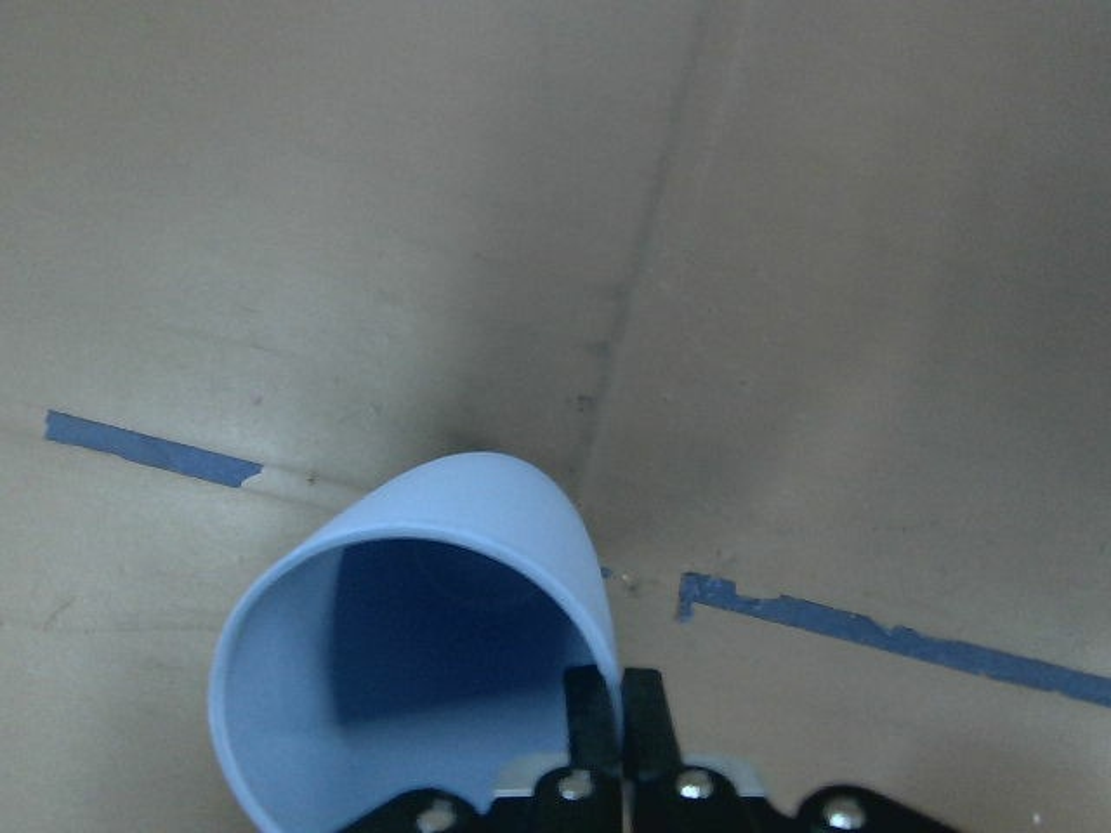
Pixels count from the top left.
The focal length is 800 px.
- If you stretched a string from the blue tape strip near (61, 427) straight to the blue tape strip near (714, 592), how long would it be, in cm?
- 22.9 centimetres.
